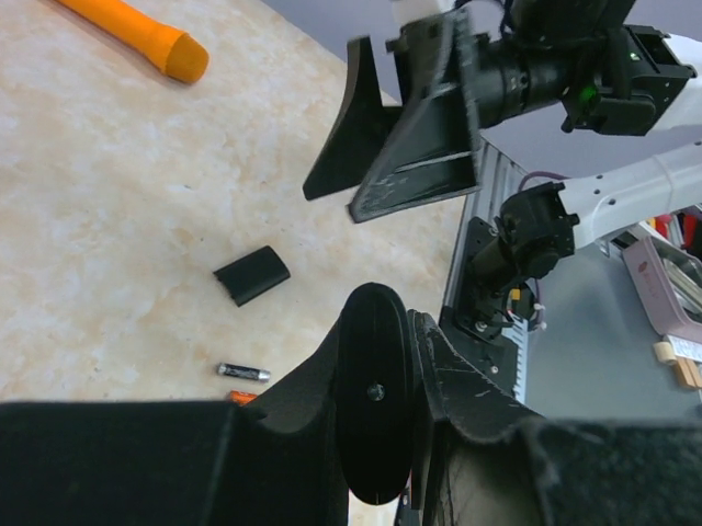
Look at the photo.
### Estimate, in the real 3D scene, the distance from the point at (659, 176) to the point at (81, 367). I need it in inches. Reply in plain English.
Straight-line distance, the point at (659, 176) to the point at (81, 367): 21.3 inches.

### What's nearer the camera in this picture, the point at (81, 367) or the point at (476, 256)? Answer in a sentence.
For the point at (81, 367) versus the point at (476, 256), closer to the camera is the point at (81, 367).

### Nearer to camera: the point at (172, 139), or the point at (51, 160)? Answer in a sentence.
In the comparison between the point at (172, 139) and the point at (51, 160), the closer to the camera is the point at (51, 160).

### Can you tell how far the point at (659, 176) is from the camera (inches)? Answer in a sentence.
The point at (659, 176) lies at roughly 18.0 inches from the camera.

### What's the depth to the point at (280, 83) (inches)? Answer in a sentence.
The point at (280, 83) sits 24.5 inches from the camera.

### What distance separates the point at (81, 191) from the camera (inches)? Answer in a sentence.
From the viewpoint of this photo, the point at (81, 191) is 16.4 inches away.

### Q: distance between the point at (476, 256) and the point at (172, 139) (inches)? Answer in a sentence.
Measured in 3D, the distance from the point at (476, 256) to the point at (172, 139) is 14.7 inches.

